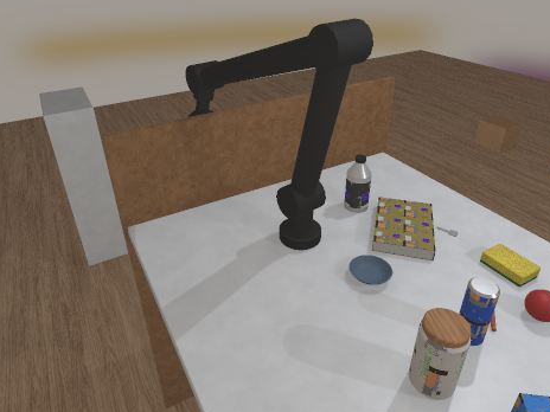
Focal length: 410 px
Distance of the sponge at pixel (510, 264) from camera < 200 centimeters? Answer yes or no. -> yes
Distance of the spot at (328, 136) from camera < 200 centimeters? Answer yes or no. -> yes
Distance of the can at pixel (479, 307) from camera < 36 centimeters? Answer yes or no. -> no
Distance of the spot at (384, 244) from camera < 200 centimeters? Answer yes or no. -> yes
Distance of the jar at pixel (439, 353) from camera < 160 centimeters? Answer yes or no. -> yes
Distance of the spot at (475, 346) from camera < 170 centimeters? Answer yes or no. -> yes
